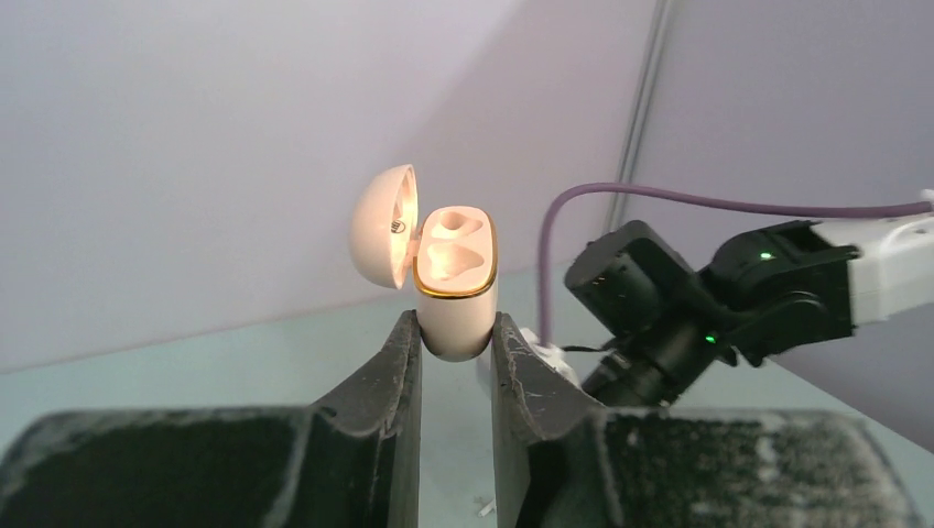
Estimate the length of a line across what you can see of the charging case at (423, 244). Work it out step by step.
Real size ≈ 4.9 cm
Endpoints: (370, 185), (493, 321)
Apparent size = √((493 − 370)² + (321 − 185)²) = 183 px
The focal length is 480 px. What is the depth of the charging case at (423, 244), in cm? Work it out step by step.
Depth = focal length × real size / apparent size = 480 × 4.9 / 183 = 12.9 cm
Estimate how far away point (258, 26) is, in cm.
59.0
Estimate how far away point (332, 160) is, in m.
0.715
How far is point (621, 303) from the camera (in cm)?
31.7
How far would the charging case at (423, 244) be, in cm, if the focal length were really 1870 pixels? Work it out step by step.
Depth = focal length × real size / apparent size = 1870 × 4.9 / 183 = 50.1 cm
